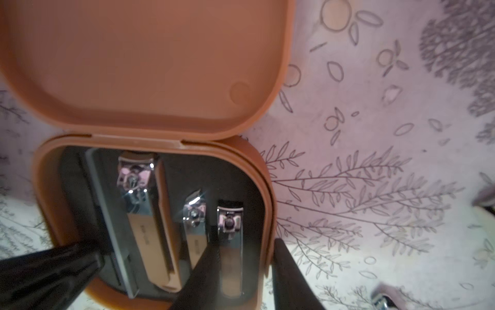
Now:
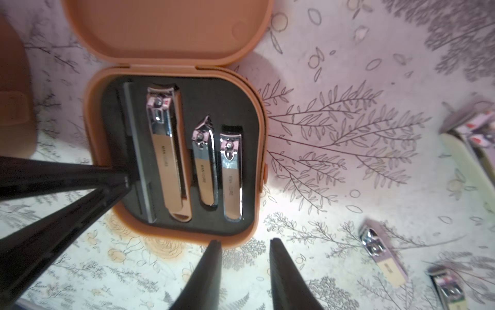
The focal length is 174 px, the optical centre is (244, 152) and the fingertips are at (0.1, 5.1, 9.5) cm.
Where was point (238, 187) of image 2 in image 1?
[239, 264]
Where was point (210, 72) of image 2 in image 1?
[200, 149]
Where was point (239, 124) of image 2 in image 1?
[239, 198]
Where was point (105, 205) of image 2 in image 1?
[69, 297]
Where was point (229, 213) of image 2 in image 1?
[228, 290]
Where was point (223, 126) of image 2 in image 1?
[219, 201]
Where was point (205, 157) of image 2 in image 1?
[199, 232]
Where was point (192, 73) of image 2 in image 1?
[177, 150]
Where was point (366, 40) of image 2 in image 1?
[398, 101]
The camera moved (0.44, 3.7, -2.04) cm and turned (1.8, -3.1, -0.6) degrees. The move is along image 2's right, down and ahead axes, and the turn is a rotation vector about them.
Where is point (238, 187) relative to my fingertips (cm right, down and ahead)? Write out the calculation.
Match in image 1: (239, 264)
Lens distortion: small
Without the rotation = (239, 264) rotated by (-1.8, 3.1, 0.6) degrees = (247, 272)
Parallax in y = 272 - 187 = 85 px
Pixels from centre = 272 - 152 = 120 px
Depth = (focal length · move down - pixels from centre · move ahead) / parallax = (174 · 3.7 - 120 · (-2.04)) / 85 = (643.8 - (-244.8)) / 85 = 888.6 / 85 = 10.5 cm
Right of the camera = (x - centre x) · depth / focal length = (238 - 244) · 10.5 / 174 = -0.4 cm
Down from the camera = (y - centre y) · depth / focal length = (187 - 152) · 10.5 / 174 = 2.1 cm
Offset = (right, down, depth) - fingertips = (-0.4, 2.1, 10.5) - (0.1, 5.1, 9.5) = (-0.5, -3.0, 1.0) cm
Between the fingers? no
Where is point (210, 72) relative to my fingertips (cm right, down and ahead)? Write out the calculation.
Match in image 1: (200, 149)
Lens distortion: small
Without the rotation = (200, 149) rotated by (-1.8, 3.1, 0.6) degrees = (210, 154)
Parallax in y = 154 - 72 = 82 px
Pixels from centre = 154 - 152 = 2 px
Depth = (focal length · move down - pixels from centre · move ahead) / parallax = (174 · 3.7 - 2 · (-2.04)) / 82 = (643.8 - (-4.08)) / 82 = 647.88 / 82 = 7.9 cm
Right of the camera ≈ -1.6 cm
Down from the camera ≈ -3.4 cm
Offset = (right, down, depth) - fingertips = (-1.6, -3.4, 7.9) - (0.1, 5.1, 9.5) = (-1.7, -8.5, -1.6) cm
Between the fingers? no
